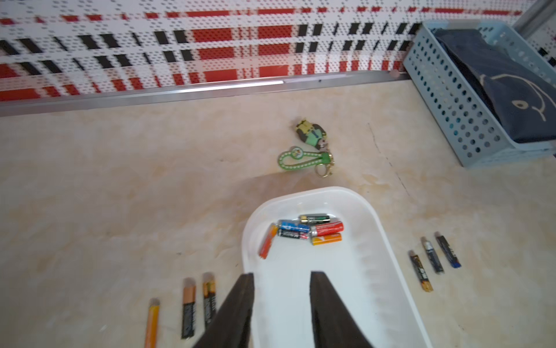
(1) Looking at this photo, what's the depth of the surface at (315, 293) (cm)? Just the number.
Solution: 8.1
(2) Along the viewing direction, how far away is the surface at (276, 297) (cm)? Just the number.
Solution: 24.8
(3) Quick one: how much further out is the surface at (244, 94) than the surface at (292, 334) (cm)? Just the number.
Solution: 15.6
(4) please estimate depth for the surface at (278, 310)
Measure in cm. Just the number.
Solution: 24.2
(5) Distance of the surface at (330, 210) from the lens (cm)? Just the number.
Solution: 28.9
